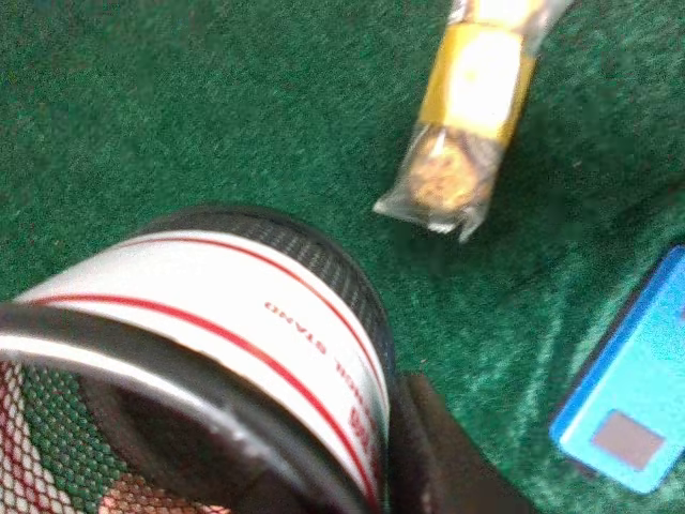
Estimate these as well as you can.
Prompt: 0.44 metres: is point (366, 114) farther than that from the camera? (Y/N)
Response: N.

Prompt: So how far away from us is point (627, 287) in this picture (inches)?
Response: Estimated at 12 inches.

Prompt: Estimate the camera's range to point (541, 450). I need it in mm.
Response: It's 321 millimetres away.

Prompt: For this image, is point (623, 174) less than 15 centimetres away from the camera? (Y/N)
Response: N.

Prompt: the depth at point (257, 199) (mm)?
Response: Looks like 339 millimetres.

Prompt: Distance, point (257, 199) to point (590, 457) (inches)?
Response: Roughly 8 inches in a straight line.

